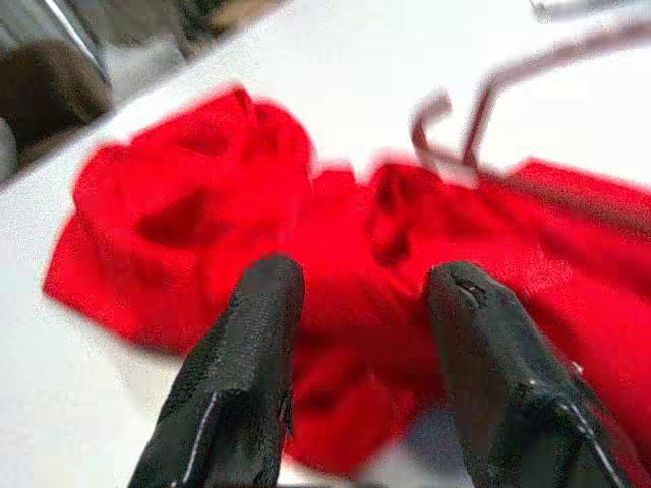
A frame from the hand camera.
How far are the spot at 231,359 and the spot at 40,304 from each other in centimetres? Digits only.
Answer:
30
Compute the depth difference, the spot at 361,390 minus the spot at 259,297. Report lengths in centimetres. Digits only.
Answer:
6
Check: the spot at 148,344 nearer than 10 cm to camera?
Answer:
Nope
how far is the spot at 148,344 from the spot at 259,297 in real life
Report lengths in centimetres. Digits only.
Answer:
18
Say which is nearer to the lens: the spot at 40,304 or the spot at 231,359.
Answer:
spot at 231,359
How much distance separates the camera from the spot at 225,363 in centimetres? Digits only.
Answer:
6
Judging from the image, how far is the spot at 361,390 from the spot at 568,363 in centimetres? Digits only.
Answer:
8
